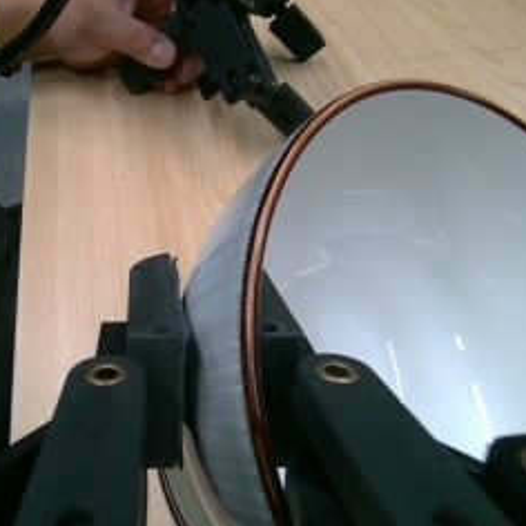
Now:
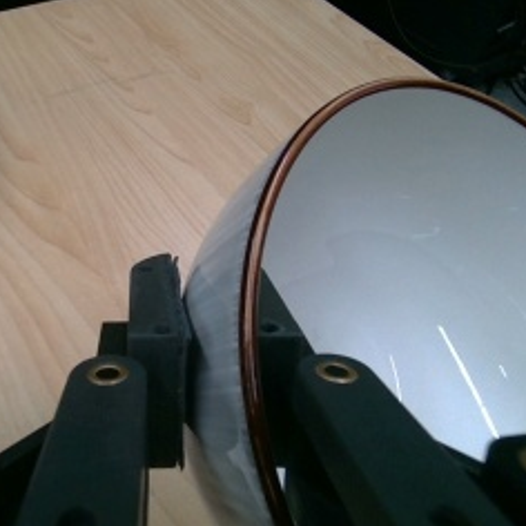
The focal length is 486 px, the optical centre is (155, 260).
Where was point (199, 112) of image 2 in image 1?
out of view
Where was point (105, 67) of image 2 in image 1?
[465, 36]
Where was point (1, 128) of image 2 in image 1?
[356, 84]
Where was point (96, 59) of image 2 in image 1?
[453, 26]
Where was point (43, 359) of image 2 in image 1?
hidden
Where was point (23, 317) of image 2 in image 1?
hidden
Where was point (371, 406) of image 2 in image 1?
on the gripper
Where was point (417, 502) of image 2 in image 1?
on the gripper
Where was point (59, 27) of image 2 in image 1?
out of view
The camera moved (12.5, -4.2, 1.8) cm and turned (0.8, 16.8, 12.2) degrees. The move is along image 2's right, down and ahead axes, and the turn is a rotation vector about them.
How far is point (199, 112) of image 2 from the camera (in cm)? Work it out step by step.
Match in image 1: out of view, so can't triangulate
Depth by eye ≈ 37.8 cm
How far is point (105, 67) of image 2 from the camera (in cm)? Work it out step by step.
Match in image 1: (465, 36)
Lens distortion: small
Corrected for the turn = (465, 36) rotated by (-0.8, -16.8, -12.2) degrees = (247, 29)
Parallax in x = 247 − 105 = 142 px
Pixels from centre = 247 − 155 = 92 px
Depth = (focal length × move right − pixels from centre × move ahead) / parallax = (486 × 12.5 − 92 × 1.8) / 142 = (6075 − 165.6) / 142 = 5909.4 / 142 = 41.6 cm
